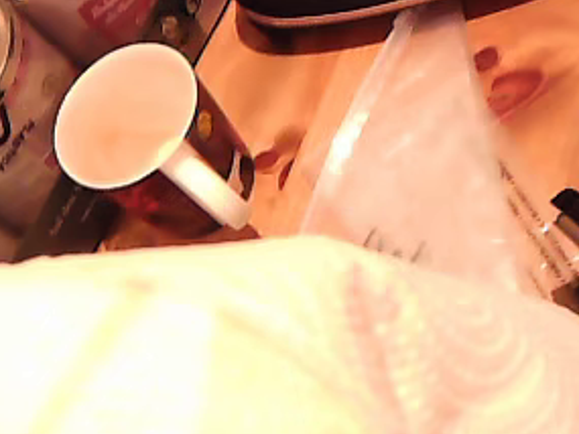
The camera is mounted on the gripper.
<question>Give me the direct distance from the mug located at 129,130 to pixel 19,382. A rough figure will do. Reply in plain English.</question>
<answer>Close to 366 millimeters.</answer>
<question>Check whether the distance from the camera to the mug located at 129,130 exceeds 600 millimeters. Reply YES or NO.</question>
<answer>NO</answer>
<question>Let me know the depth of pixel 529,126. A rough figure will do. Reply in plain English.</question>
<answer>Close to 460 millimeters.</answer>
